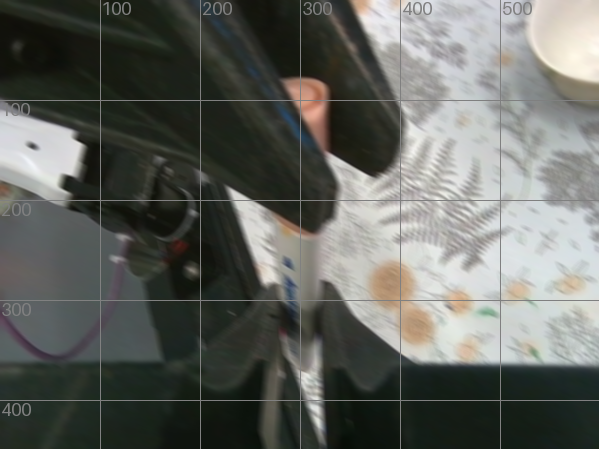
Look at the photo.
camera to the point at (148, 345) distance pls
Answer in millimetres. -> 466
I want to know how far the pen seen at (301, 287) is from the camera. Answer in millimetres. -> 108
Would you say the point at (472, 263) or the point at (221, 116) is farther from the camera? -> point at (472, 263)
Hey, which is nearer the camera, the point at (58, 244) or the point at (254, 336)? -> point at (254, 336)
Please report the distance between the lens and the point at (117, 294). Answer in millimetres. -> 520
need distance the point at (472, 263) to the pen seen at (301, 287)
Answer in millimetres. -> 256
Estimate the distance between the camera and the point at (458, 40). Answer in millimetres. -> 398
